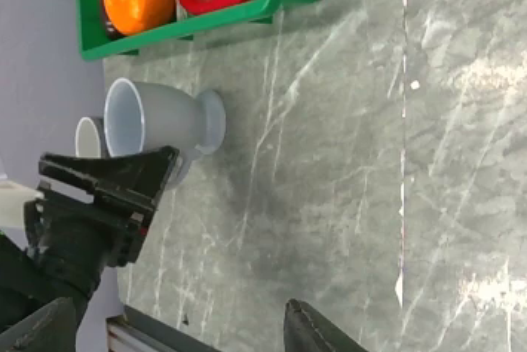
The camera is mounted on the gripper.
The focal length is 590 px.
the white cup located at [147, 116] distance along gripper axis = 33.3 cm
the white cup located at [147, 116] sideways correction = 4.3 cm to the left
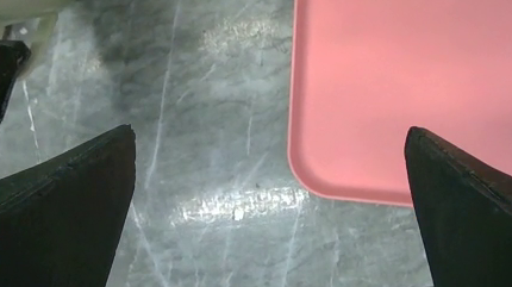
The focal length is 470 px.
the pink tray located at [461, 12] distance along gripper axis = 17.0 cm
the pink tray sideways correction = 12.8 cm to the right
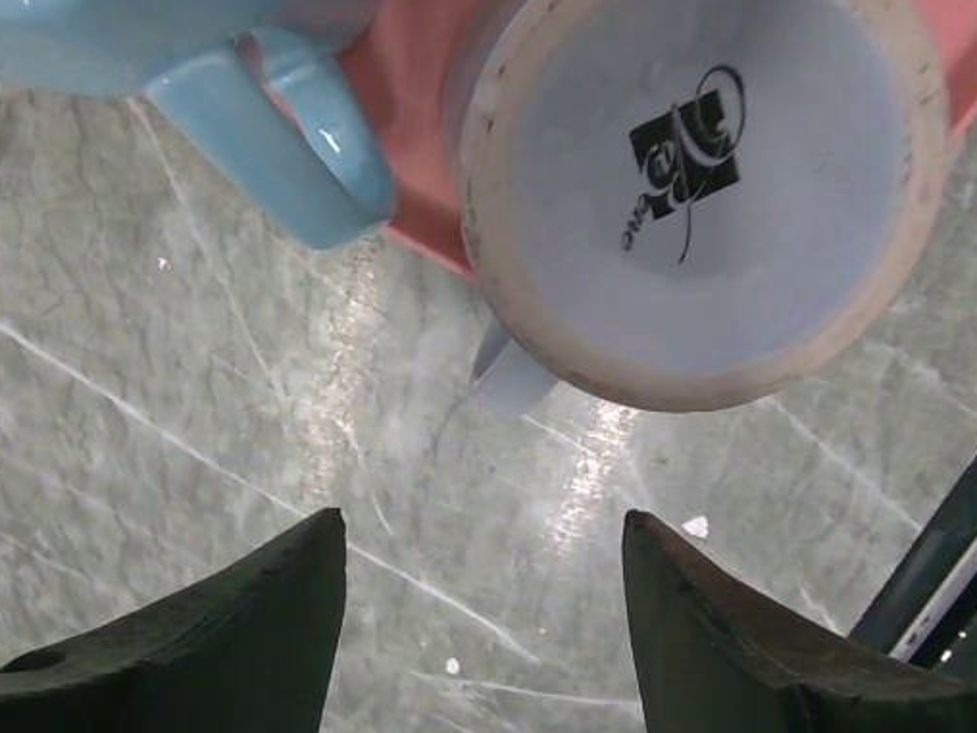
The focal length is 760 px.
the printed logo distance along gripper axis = 1.7 cm
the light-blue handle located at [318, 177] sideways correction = 2.9 cm to the left
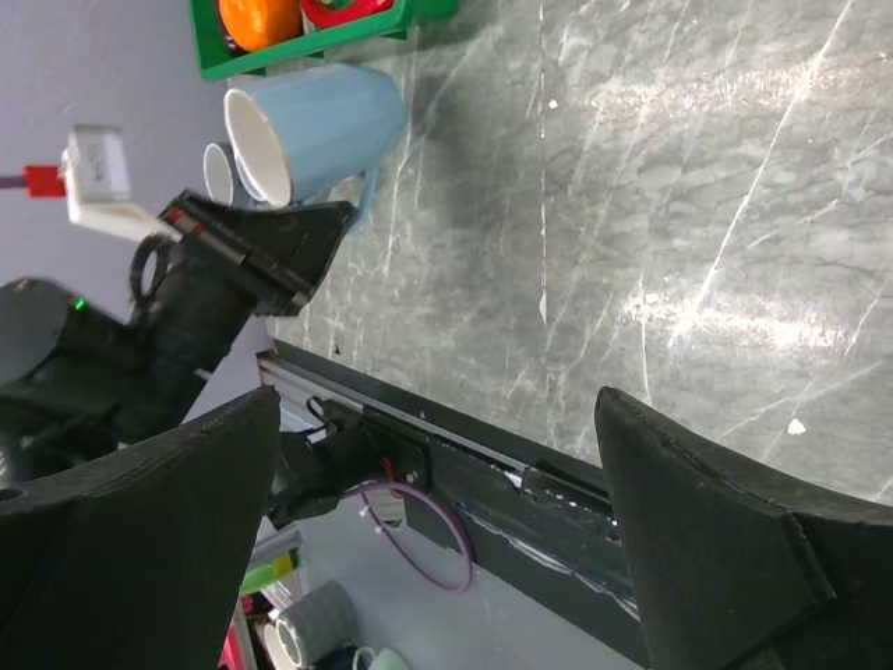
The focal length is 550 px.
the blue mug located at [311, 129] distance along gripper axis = 24.4 cm
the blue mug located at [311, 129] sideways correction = 9.0 cm to the left
